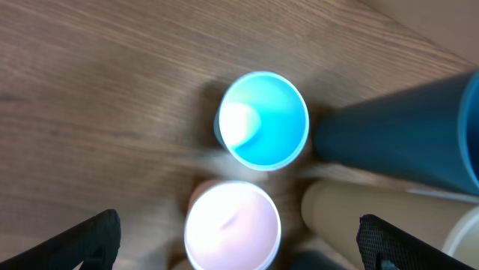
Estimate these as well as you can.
Question: How far must I translate sideways so my jaws align with the big blue cup at [262, 90]? Give it in meters. Use a full sentence.
Answer: The TCP must translate sideways to align with the big blue cup at [262, 90], by 0.020 metres right.

Question: How far does the arm still need to advance before the fingertips are even with the big blue cup at [262, 90]? Give it in meters. Use a full sentence.
Answer: Ignoring sideways offset, the big blue cup at [262, 90] is ahead of the fingertips along the gripper's pointing direction by 0.147 metres.

